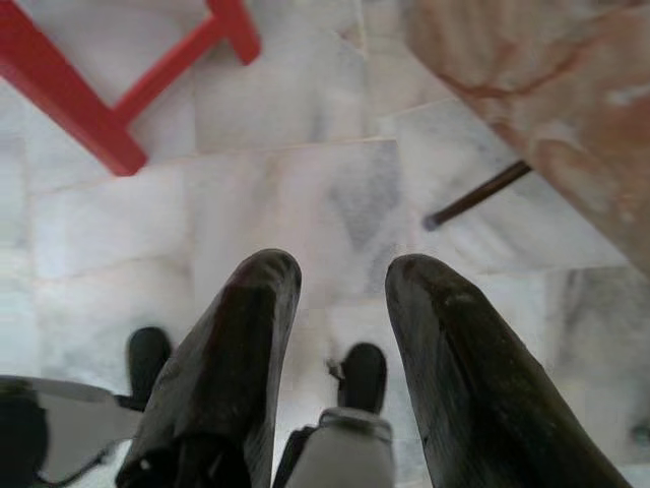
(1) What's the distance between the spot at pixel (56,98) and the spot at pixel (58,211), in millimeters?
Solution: About 271mm.
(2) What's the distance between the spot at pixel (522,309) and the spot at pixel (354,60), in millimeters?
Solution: About 510mm.
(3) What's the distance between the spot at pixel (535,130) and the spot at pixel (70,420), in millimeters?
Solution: About 515mm.
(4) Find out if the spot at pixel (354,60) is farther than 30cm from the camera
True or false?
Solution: True.
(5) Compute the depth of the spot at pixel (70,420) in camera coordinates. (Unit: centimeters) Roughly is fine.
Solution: The depth is 37cm.
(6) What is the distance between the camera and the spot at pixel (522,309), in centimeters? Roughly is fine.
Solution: Estimated at 66cm.
